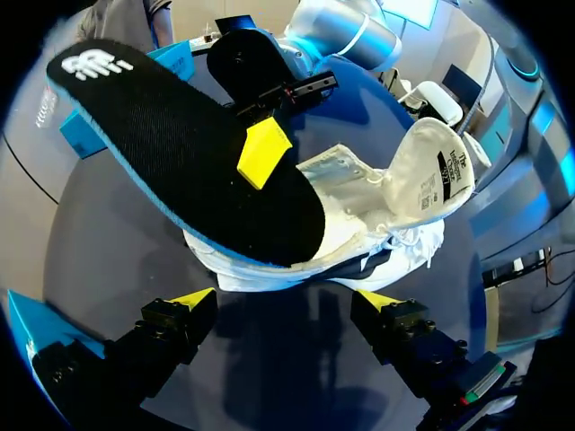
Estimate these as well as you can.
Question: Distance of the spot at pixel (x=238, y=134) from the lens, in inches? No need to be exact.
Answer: I'd estimate 4 inches.

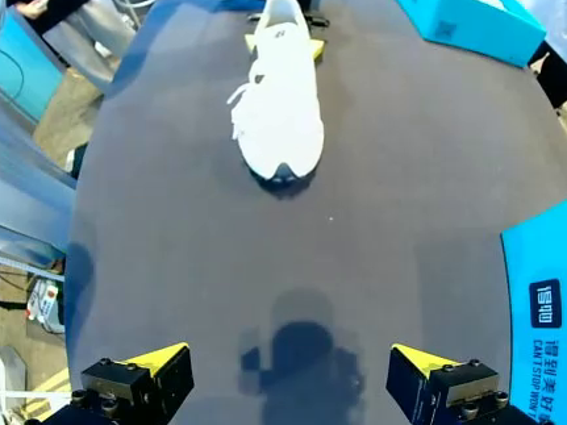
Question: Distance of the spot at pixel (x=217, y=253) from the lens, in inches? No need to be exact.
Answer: I'd estimate 13 inches.

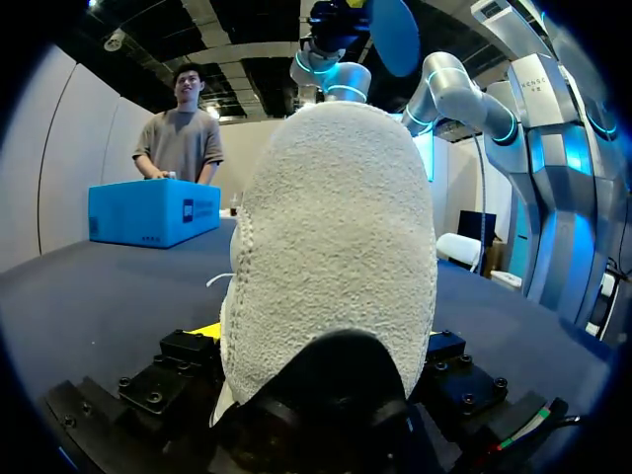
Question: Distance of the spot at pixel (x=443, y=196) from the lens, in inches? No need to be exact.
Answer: I'd estimate 86 inches.

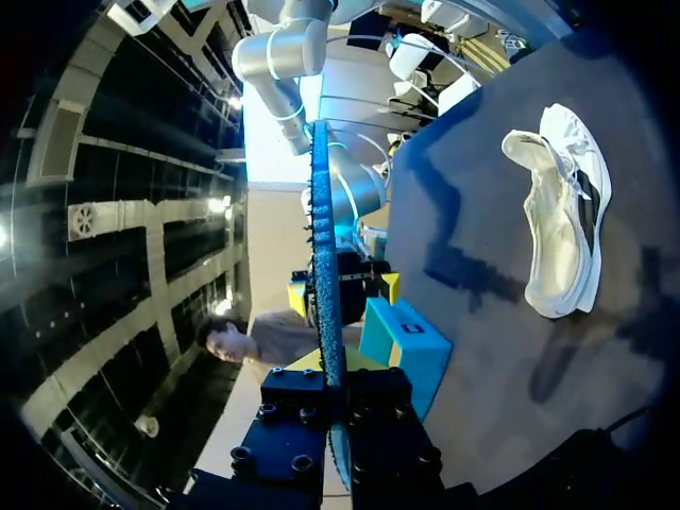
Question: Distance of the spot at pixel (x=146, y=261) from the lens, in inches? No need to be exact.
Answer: I'd estimate 114 inches.

